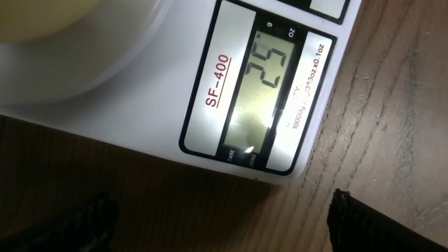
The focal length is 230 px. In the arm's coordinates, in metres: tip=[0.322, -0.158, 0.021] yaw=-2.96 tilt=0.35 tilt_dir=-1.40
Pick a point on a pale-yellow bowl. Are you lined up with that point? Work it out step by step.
Pale-yellow bowl: at (33, 18)
Going straight down, the gripper lands at: (223, 181)
Error right in the picture ≈ -0.066 m
Error up in the picture ≈ 0.071 m
Picture right, in the arm's axes = (cos(yaw), sin(yaw)) = (cos(-2.96), sin(-2.96)) = (-0.984, -0.181)
Picture up, in the arm's axes = (-sin(yaw), cos(yaw)) = (0.181, -0.984)
Move = error right × picture right + error up × picture up = -0.066 × (-0.984, -0.181) + 0.071 × (0.181, -0.984) = (0.078, -0.058) m
Goal = tip + move = (0.322, -0.158) + (0.078, -0.058) = (0.400, -0.216) m
Length of the move = √(0.078² + (-0.058)²) = 0.097 m
Lined up (within 0.02 m)? 0.097 ≥ 0.02, so no
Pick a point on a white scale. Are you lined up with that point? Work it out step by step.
White scale: at (212, 105)
Going straight down, the gripper lands at: (223, 181)
Error right in the picture ≈ -0.005 m
Error up in the picture ≈ 0.042 m
Picture right, in the arm's axes = (cos(yaw), sin(yaw)) = (cos(-2.96), sin(-2.96)) = (-0.984, -0.181)
Picture up, in the arm's axes = (-sin(yaw), cos(yaw)) = (0.181, -0.984)
Move = error right × picture right + error up × picture up = -0.005 × (-0.984, -0.181) + 0.042 × (0.181, -0.984) = (0.013, -0.040) m
Goal = tip + move = (0.322, -0.158) + (0.013, -0.040) = (0.335, -0.198) m
Length of the move = √(0.013² + (-0.040)²) = 0.042 m
Lined up (within 0.02 m)? 0.042 ≥ 0.02, so no
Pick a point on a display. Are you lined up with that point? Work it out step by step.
Display: at (271, 52)
Going straight down, the gripper lands at: (223, 181)
Error right in the picture ≈ 0.021 m
Error up in the picture ≈ 0.065 m
Picture right, in the arm's axes = (cos(yaw), sin(yaw)) = (cos(-2.96), sin(-2.96)) = (-0.984, -0.181)
Picture up, in the arm's axes = (-sin(yaw), cos(yaw)) = (0.181, -0.984)
Move = error right × picture right + error up × picture up = 0.021 × (-0.984, -0.181) + 0.065 × (0.181, -0.984) = (-0.009, -0.068) m
Goal = tip + move = (0.322, -0.158) + (-0.009, -0.068) = (0.313, -0.226) m
Length of the move = √((-0.009)² + (-0.068)²) = 0.069 m
Lined up (within 0.02 m)? 0.069 ≥ 0.02, so no
